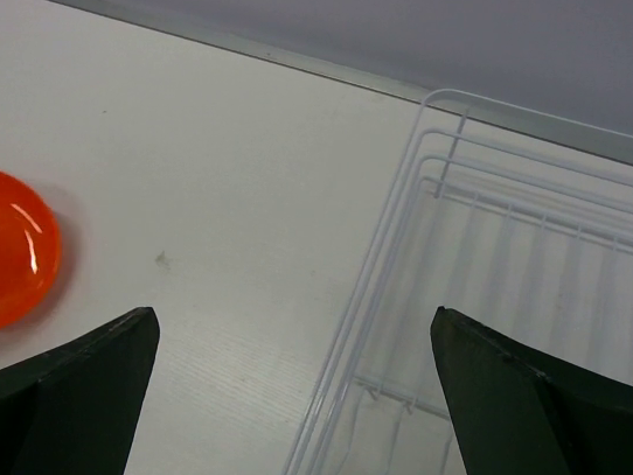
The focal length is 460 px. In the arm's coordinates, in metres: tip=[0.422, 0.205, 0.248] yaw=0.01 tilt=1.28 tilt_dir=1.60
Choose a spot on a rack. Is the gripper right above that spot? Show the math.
Rack: at (436, 174)
Spot straight below the gripper: (314, 404)
Offset right in the image ≈ 0.121 m
Offset up in the image ≈ 0.212 m
Image right, in the arm's axes = (cos(yaw), sin(yaw)) = (cos(0.01), sin(0.01)) = (1.000, 0.010)
Image up, in the arm's axes = (-sin(yaw), cos(yaw)) = (-0.010, 1.000)
Move = offset right × image right + offset up × image up = 0.121 × (1.000, 0.010) + 0.212 × (-0.010, 1.000) = (0.119, 0.213) m
New position = tip + move = (0.422, 0.205) + (0.119, 0.213) = (0.541, 0.418) m
Length of the move = √(0.119² + 0.213²) = 0.244 m
Lined up (within 0.02 m)? 0.244 ≥ 0.02, so no
